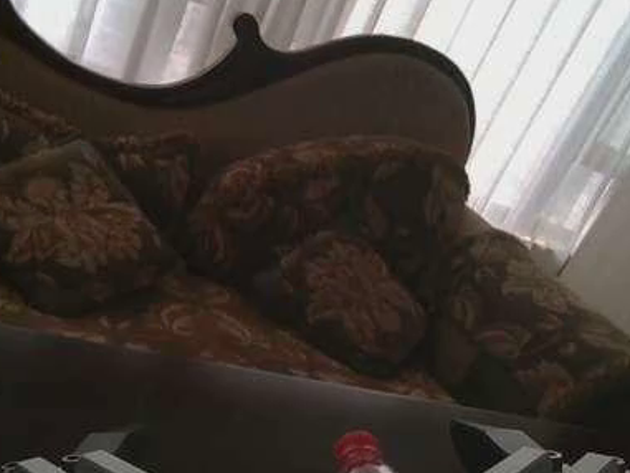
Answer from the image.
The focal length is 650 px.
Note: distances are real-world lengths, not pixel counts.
Can you measure point (326, 222) to point (224, 230)?
approximately 0.8 ft
What's the distance to point (224, 230) from the camera position?
approximately 5.0 ft
Compute the depth of point (80, 402) in camera coordinates.
approximately 1.4 ft
Given 7 ft, is point (146, 222) nearer the camera than that?
yes
What depth would a depth sensor at the camera report for point (205, 167)?
approximately 5.2 ft
Report the point-to-point distance between point (146, 222) and point (308, 245).
approximately 1.3 ft
